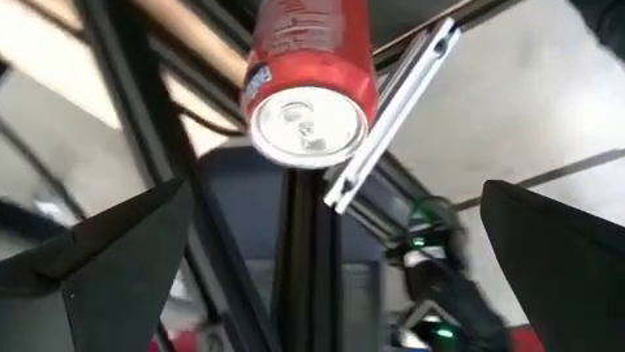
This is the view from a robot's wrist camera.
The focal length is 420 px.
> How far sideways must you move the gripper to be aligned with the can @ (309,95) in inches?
0.2 inches left
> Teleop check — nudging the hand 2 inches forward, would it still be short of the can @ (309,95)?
yes
